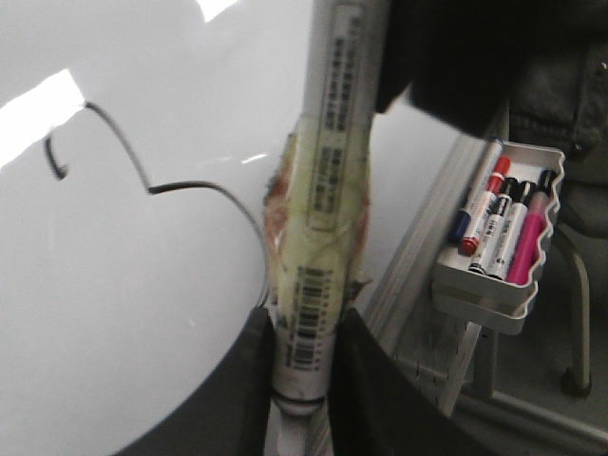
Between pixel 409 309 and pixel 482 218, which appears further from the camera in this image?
pixel 482 218

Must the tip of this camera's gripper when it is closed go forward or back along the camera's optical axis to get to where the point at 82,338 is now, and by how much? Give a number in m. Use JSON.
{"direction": "forward", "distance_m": 0.033}

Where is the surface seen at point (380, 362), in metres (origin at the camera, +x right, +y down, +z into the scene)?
(0.014, 0.029, 0.087)

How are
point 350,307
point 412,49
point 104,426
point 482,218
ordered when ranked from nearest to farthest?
point 412,49 < point 350,307 < point 104,426 < point 482,218

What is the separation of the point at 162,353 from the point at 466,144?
229 millimetres

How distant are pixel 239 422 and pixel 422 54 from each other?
0.070m

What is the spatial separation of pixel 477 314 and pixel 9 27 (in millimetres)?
424

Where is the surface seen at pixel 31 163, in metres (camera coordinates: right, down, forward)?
(-0.094, -0.016, 0.164)

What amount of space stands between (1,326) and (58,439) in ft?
0.122

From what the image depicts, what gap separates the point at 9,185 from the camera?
15.8 centimetres

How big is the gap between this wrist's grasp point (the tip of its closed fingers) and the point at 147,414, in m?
0.066

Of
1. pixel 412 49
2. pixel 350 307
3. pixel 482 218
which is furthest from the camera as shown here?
pixel 482 218

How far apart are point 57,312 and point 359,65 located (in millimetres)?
126

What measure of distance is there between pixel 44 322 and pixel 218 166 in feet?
0.280

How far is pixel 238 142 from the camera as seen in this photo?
0.206 m

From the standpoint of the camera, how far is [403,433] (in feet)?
0.217

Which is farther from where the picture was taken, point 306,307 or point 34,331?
point 34,331

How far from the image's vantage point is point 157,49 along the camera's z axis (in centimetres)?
20.8

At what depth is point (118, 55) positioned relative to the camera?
0.647ft

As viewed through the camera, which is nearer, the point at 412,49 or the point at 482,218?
the point at 412,49

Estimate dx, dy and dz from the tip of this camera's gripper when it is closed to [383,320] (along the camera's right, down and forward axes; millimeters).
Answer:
(35, 17, 92)

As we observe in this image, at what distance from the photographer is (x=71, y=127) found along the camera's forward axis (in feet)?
0.574

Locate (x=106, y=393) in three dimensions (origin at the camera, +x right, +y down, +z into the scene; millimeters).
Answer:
(-61, 57, 146)

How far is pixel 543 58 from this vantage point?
3.11 inches

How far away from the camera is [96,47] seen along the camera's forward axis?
0.637 ft

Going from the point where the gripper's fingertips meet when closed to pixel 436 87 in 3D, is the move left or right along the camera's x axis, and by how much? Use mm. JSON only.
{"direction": "right", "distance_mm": 26}

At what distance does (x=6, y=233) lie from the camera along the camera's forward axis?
0.497 feet
